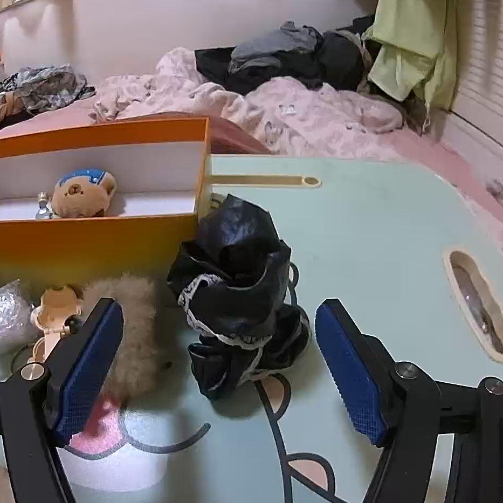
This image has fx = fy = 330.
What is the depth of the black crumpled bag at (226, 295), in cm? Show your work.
Real size ≈ 4.7 cm
Edge pixels: (181, 308), (289, 278)
Size in pixels = √((289 − 181)² + (308 − 278)²) = 112 px
Depth = focal length × real size / size in pixels = 330 × 4.7 / 112 = 13.8 cm
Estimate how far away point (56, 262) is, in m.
0.17
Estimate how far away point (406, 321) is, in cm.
16.7
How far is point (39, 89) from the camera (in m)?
1.22
